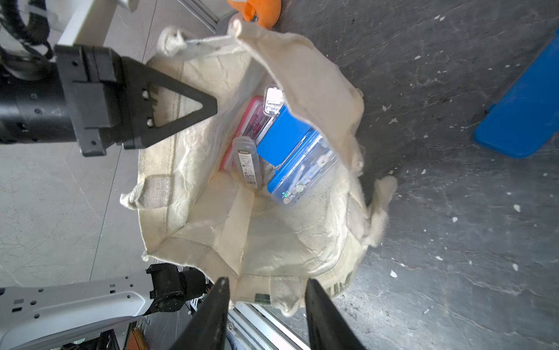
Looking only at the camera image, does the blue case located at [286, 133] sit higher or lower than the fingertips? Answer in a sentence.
The blue case located at [286, 133] is higher in the camera image.
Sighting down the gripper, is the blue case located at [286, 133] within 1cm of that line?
no
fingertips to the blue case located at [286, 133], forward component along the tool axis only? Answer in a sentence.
In the gripper's forward direction, the gap from the tips to the blue case located at [286, 133] measures 9.8in.
